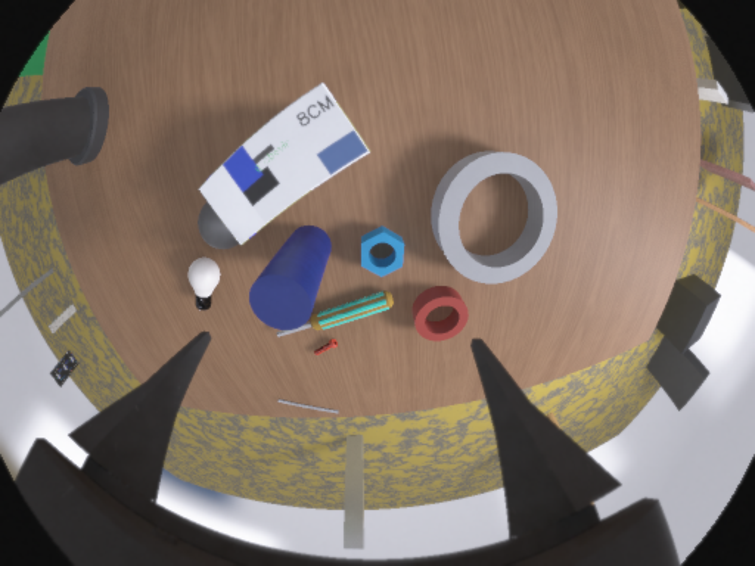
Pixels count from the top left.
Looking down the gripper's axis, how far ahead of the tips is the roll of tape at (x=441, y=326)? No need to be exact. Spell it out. one hundred nineteen millimetres
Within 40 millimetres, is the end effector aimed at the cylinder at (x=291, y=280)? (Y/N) Y
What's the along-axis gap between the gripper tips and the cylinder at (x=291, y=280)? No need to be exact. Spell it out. thirty-nine millimetres
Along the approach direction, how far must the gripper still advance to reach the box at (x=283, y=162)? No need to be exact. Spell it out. forty-two millimetres
